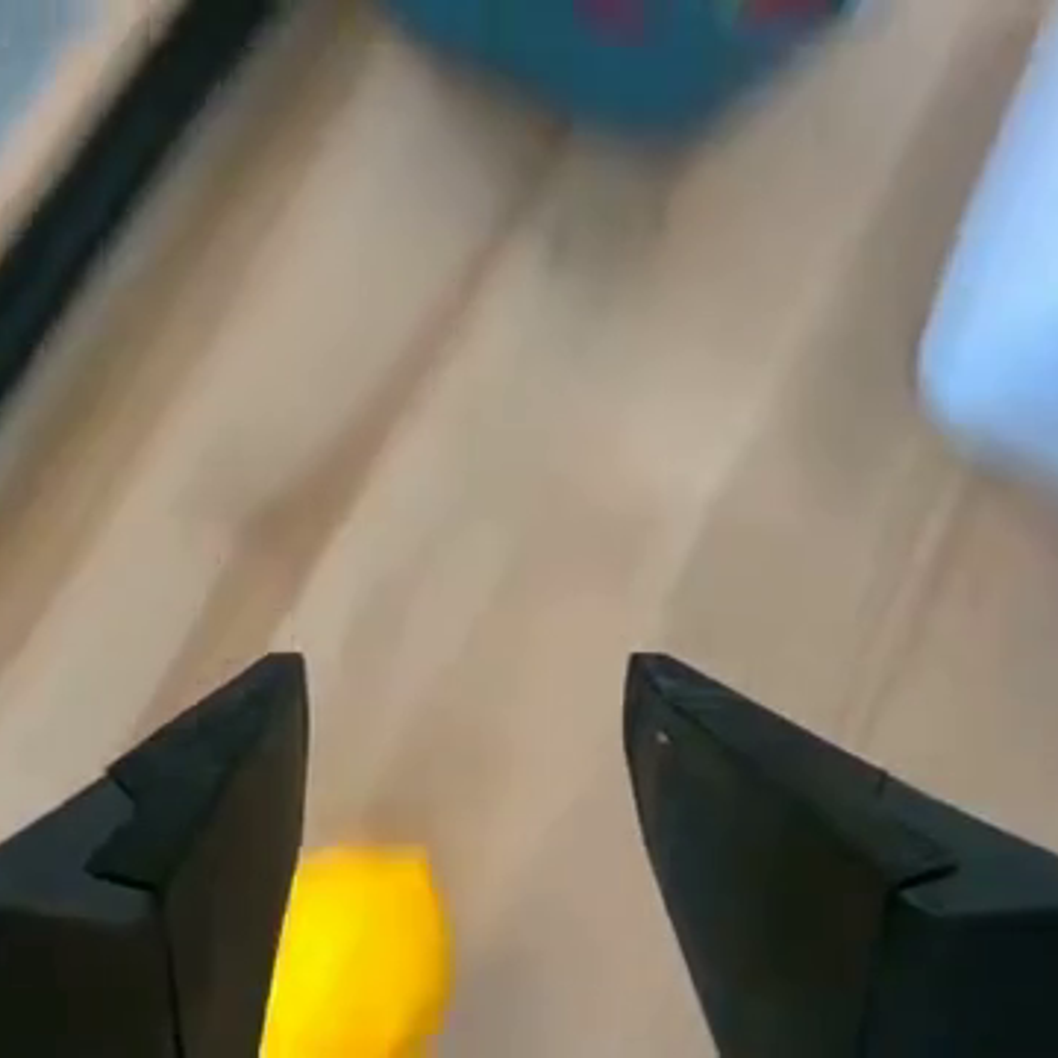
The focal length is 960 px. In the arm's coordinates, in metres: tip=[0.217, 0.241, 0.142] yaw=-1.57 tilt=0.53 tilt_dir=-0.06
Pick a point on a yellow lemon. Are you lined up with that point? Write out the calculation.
Yellow lemon: pixel (362, 965)
Going straight down, the gripper lands at: (412, 708)
Offset right in the image: about -0.013 m
Offset up in the image: about -0.057 m
Image right, in the arm's axes = (cos(yaw), sin(yaw)) = (cos(-1.57), sin(-1.57)) = (0.001, -1.000)
Image up, in the arm's axes = (-sin(yaw), cos(yaw)) = (1.000, 0.001)
Move = offset right * image right + offset up * image up = -0.013 * (0.001, -1.000) + (-0.057) * (1.000, 0.001) = (-0.057, 0.013) m
Goal = tip + move = (0.217, 0.241) + (-0.057, 0.013) = (0.160, 0.254) m
Distance to move = sqrt((-0.057)^2 + 0.013^2) = 0.058 m
Lined up (within 0.02 m)? 0.058 >= 0.02, so no
